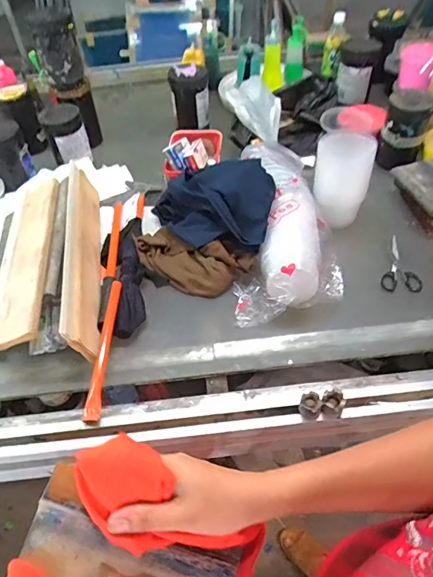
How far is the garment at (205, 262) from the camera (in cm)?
91.3
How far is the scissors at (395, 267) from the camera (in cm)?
90.2
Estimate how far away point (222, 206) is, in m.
0.873
